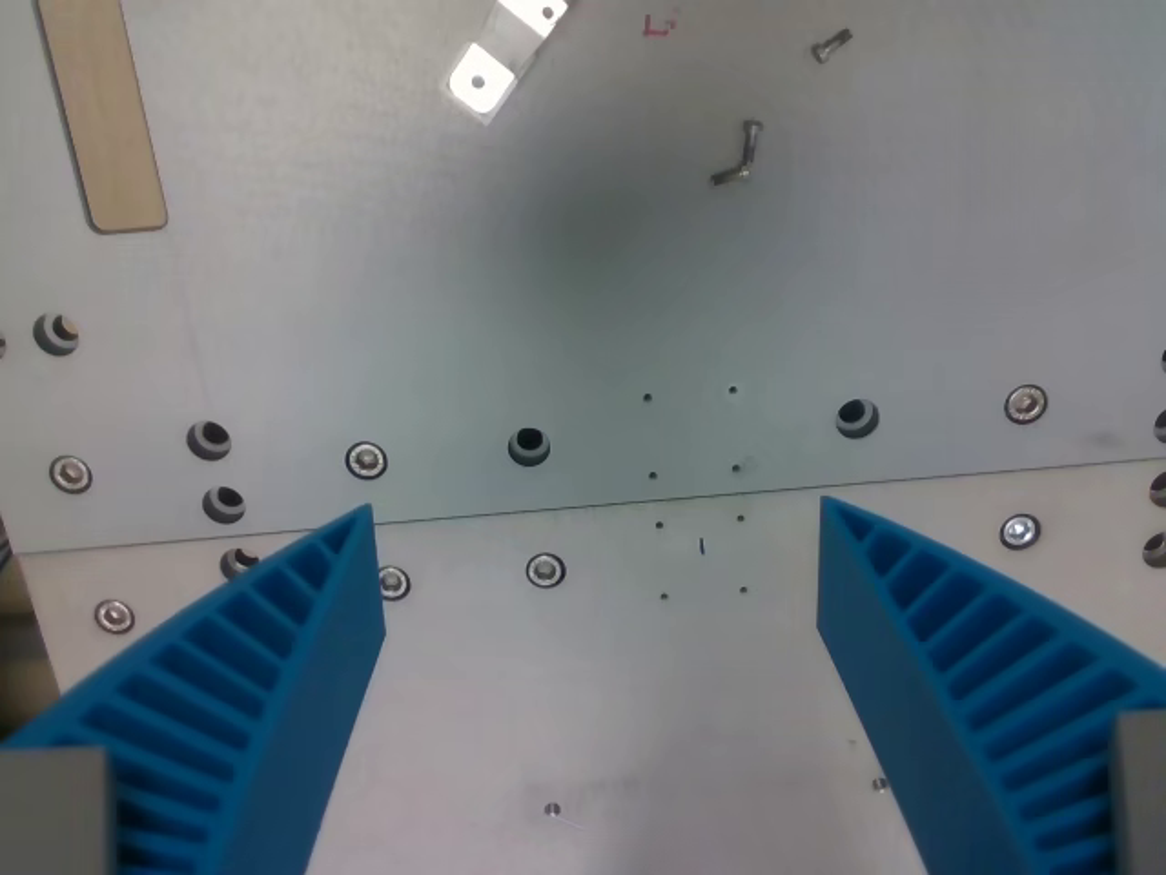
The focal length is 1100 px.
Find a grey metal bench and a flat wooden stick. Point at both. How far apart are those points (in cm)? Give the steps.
Grey metal bench: at (602, 276), depth ≈ 35.4 cm
Flat wooden stick: at (102, 110), depth ≈ 33.0 cm
Difference across the image ≈ 15.5 cm
Depth difference = 35.4 - 33.0 = 2.4 cm
Distance = √(difference across the image² + depth difference²) = √(15.5² + 2.4²) = 15.7 cm
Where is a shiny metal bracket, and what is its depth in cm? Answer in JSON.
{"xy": [501, 55], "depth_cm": 32.6}
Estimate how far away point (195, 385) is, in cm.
36.7
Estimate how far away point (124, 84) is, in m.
0.327
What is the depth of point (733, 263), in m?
0.354
